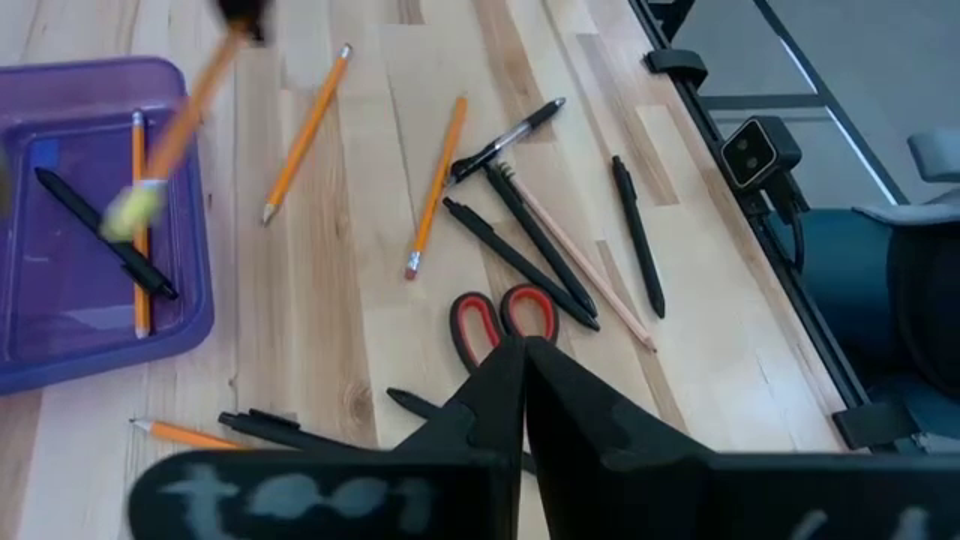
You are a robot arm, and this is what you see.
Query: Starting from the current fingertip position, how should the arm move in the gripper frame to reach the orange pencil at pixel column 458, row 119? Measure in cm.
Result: Left by 3.2 cm, up by 3.9 cm, forward by 32.5 cm
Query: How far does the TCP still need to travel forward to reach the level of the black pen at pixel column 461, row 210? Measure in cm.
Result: About 25.3 cm
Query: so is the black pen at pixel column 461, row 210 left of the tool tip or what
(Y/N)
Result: Y
